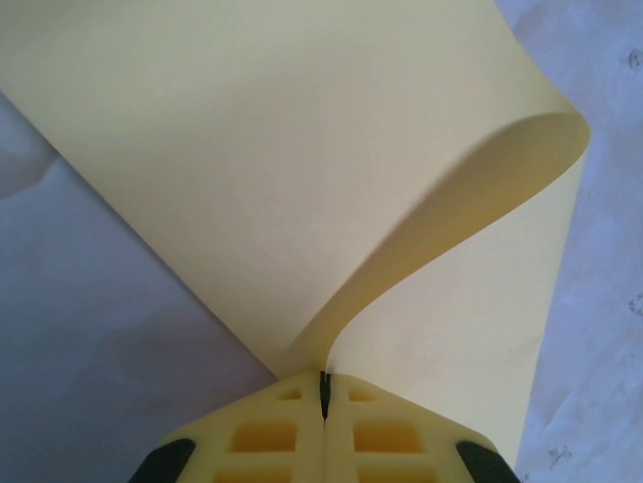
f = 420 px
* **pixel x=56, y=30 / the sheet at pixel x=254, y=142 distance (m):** 0.036
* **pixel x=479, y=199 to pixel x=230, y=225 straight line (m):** 0.064
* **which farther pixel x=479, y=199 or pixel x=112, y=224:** pixel x=479, y=199
